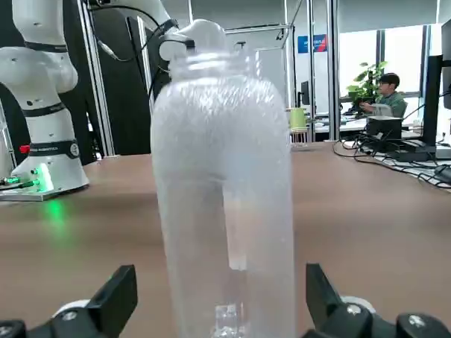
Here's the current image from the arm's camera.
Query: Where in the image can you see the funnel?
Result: Funnel not found
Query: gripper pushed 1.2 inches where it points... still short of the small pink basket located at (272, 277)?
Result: Small pink basket not found
